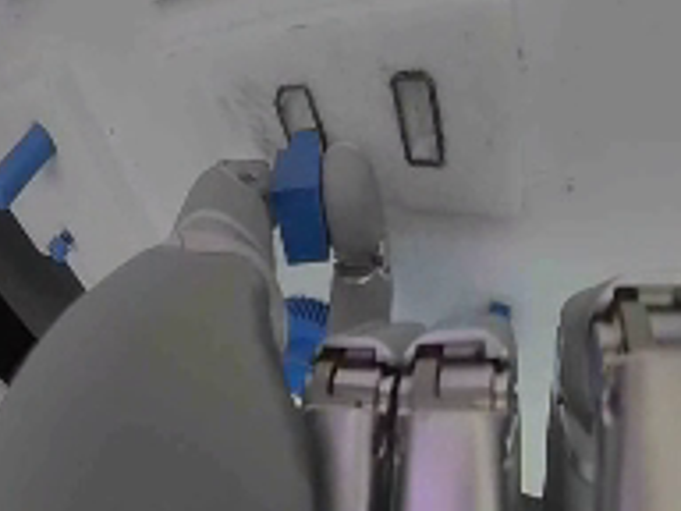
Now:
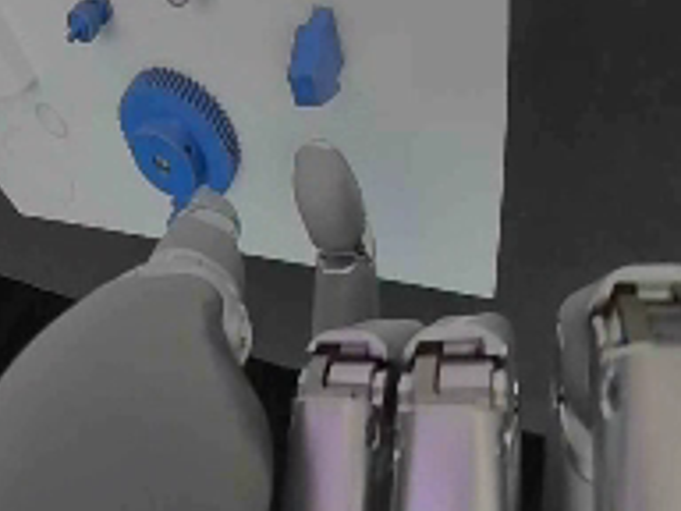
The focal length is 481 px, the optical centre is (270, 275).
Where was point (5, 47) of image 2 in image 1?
[148, 241]
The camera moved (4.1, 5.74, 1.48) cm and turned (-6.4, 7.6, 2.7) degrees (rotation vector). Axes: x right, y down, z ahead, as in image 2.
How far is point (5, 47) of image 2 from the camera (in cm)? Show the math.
Same point in image 1: (148, 241)
Lens distortion: too large to triangulate
Depth ≈ 21.6 cm
